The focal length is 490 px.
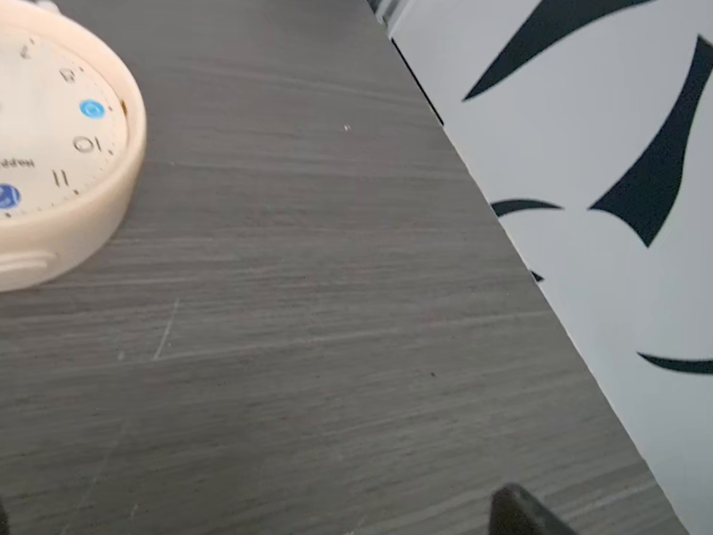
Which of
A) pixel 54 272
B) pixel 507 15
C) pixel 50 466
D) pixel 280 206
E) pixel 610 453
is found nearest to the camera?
pixel 50 466

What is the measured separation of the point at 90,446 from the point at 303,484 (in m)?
0.08

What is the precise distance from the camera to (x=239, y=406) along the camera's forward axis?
188mm

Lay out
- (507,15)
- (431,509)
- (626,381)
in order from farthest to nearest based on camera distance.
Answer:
(507,15), (626,381), (431,509)

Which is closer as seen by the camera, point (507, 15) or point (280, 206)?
point (280, 206)

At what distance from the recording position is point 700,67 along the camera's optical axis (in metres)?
0.32

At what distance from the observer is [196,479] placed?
167 millimetres

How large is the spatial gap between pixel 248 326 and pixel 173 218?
0.196ft

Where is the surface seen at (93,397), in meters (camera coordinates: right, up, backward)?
(-0.092, -0.043, -0.161)

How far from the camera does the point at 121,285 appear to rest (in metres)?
0.19

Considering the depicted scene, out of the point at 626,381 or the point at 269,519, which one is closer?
the point at 269,519

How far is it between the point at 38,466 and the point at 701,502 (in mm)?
362

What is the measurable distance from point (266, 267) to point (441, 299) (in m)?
0.10

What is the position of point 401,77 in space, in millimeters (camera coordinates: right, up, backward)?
(34, 147, -407)

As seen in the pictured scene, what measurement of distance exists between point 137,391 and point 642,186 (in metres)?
0.33

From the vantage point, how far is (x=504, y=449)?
0.809 ft

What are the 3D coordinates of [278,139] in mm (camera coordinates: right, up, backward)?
(-49, 72, -286)

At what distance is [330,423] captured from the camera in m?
0.20

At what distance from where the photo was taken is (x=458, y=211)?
1.094ft

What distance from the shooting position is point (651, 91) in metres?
0.34

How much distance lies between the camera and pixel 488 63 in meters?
0.43

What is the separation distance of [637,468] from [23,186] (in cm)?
31.0

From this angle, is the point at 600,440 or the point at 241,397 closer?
the point at 241,397
